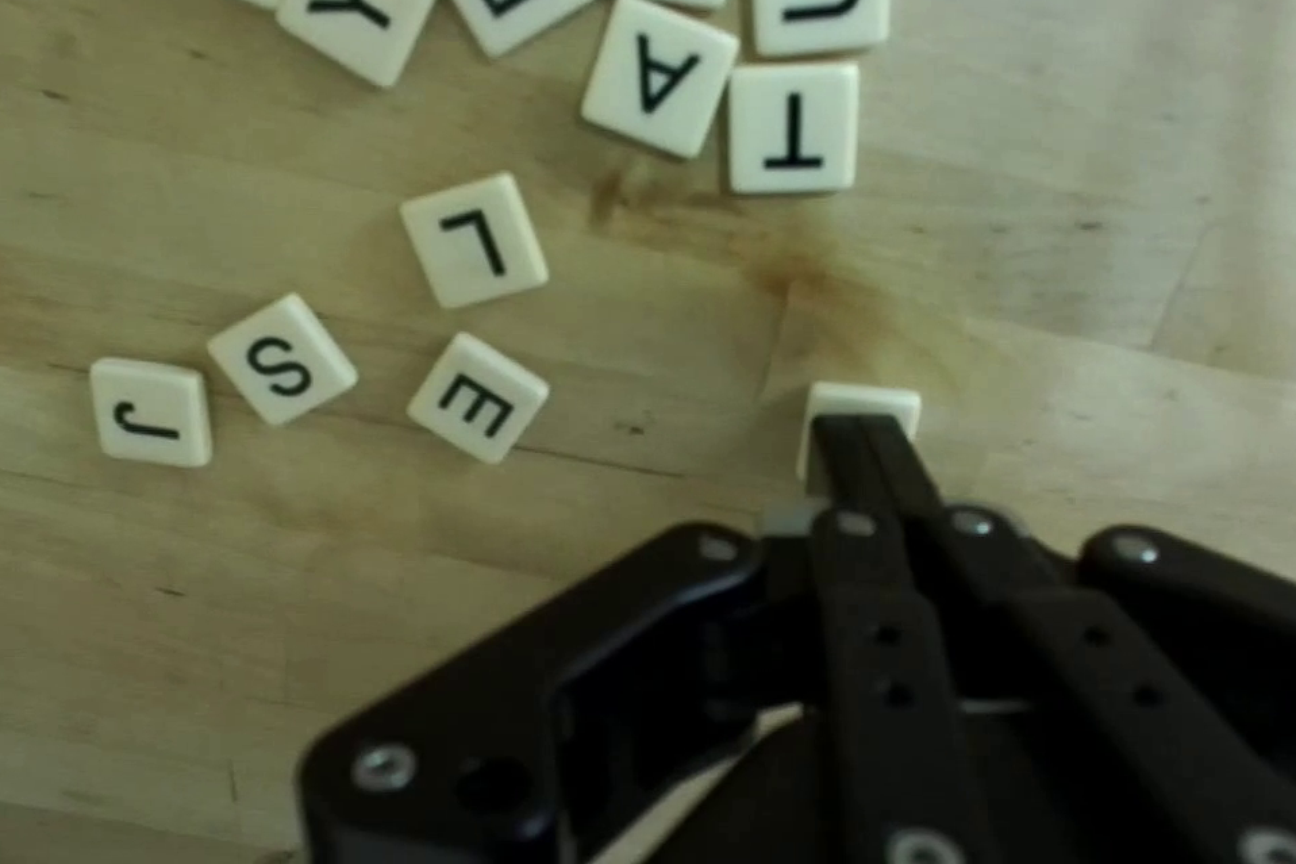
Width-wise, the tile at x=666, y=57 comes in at 2 centimeters.
